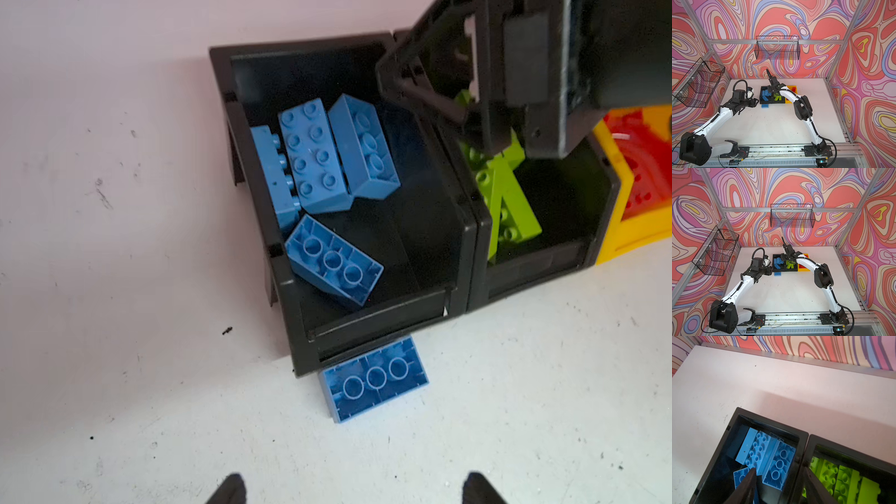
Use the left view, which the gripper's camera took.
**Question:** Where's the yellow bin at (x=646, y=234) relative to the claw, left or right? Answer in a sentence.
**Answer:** Relative to my fingers, the yellow bin at (x=646, y=234) is on my right.

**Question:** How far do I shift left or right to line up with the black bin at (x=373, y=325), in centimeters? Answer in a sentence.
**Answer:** Laterally, the black bin at (x=373, y=325) lies away from the gripper tips by 1.4 cm right.

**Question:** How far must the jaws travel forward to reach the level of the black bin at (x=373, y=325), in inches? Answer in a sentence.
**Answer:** Along the tool axis, the black bin at (x=373, y=325) sits beyond the tool tip by 5.2 in.

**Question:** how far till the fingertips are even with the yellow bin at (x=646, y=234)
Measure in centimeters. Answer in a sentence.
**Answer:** Depth-wise, along the approach, the yellow bin at (x=646, y=234) lies in front of the fingers by 22.1 cm.

